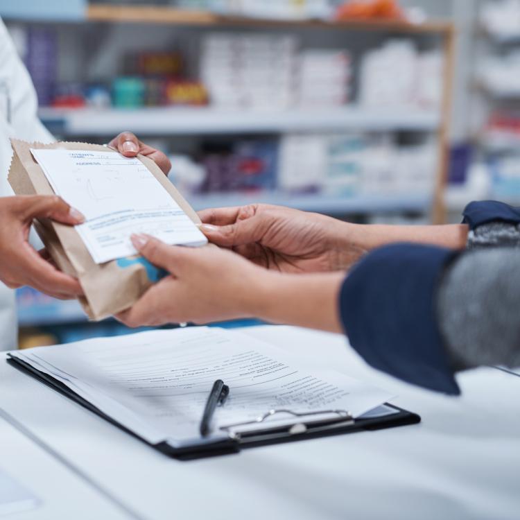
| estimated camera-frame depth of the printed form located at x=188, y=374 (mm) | 1179 |
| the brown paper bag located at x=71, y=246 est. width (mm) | 124 |
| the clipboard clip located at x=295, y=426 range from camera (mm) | 1059 |
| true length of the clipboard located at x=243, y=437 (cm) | 36.1 |
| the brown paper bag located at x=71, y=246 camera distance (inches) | 43.2 |
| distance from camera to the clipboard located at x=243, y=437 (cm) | 104.2 |
